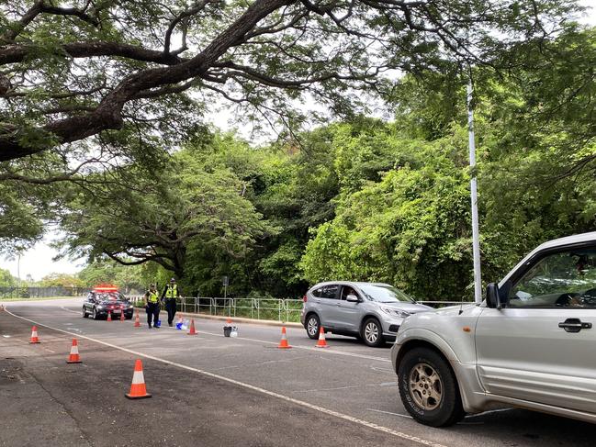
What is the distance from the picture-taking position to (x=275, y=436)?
16.8 feet

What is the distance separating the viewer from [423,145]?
83.4ft

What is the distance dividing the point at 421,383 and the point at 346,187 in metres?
23.0

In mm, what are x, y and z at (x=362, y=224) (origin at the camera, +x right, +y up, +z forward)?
(2850, -40, 22534)

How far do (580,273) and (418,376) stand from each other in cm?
203

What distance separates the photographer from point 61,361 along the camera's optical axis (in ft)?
35.4

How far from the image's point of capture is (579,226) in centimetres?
1792

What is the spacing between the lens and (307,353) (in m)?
11.5

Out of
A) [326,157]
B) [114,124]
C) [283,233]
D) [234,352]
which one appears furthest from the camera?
[283,233]

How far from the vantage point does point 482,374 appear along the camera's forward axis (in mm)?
4908

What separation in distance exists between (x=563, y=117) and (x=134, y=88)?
25.5ft

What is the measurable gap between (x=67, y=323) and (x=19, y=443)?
20340mm

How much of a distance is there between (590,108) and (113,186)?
51.7 ft

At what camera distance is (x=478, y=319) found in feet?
16.5

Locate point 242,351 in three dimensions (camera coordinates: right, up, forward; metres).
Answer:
(-1.31, -3.03, 12.08)

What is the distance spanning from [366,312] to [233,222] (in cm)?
1853

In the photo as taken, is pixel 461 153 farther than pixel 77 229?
No

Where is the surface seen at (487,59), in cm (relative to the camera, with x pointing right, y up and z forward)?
(344, 299, 923)

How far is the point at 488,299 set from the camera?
16.1 feet

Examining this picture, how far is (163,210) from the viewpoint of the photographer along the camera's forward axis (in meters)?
29.5

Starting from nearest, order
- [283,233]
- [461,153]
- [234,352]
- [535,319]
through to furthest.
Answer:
[535,319] < [234,352] < [461,153] < [283,233]

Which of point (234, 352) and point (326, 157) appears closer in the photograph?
point (234, 352)

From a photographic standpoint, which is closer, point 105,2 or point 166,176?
point 105,2
